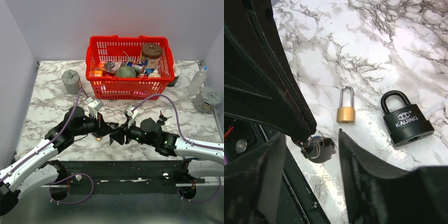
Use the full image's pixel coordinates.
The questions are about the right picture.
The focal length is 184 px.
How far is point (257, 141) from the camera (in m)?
0.38
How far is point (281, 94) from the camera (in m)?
0.11
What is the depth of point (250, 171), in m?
0.07
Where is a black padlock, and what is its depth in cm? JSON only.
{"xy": [406, 122], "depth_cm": 26.2}
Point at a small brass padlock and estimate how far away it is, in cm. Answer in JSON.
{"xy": [346, 114], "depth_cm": 31.4}
